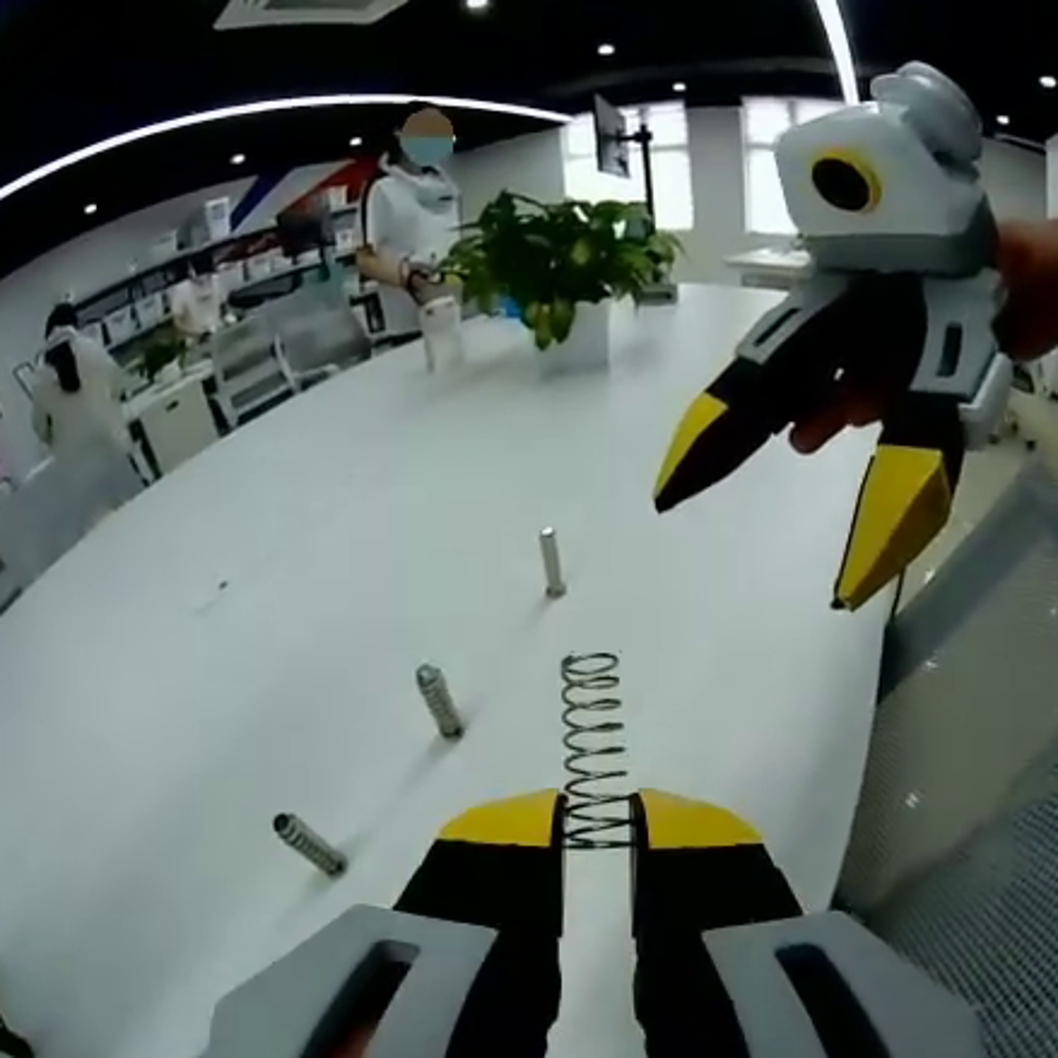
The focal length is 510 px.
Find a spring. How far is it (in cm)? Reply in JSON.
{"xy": [601, 680], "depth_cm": 32.0}
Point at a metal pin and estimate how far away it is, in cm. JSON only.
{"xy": [295, 832], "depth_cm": 18.5}
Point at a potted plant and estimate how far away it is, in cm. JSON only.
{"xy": [562, 259], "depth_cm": 67.6}
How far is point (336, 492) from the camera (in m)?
0.564
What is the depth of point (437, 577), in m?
0.416
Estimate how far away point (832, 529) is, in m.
0.433
